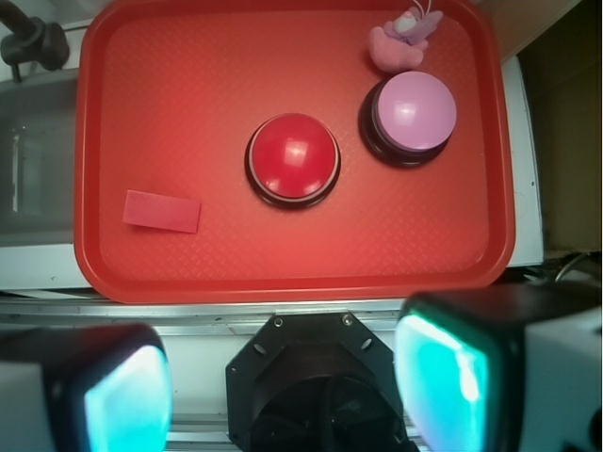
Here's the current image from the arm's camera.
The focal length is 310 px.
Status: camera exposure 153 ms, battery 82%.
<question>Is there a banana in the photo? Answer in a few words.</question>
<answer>No, there isn't.</answer>
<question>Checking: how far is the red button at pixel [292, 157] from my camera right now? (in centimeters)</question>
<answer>Approximately 26.2 cm</answer>
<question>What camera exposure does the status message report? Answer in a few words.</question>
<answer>153 ms</answer>
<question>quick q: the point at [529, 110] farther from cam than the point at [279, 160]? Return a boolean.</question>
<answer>True</answer>
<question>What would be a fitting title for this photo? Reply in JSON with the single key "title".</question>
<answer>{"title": "Two Round Buttons on a Red Tray"}</answer>
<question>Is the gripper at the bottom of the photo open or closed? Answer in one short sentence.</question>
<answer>The gripper is open.</answer>
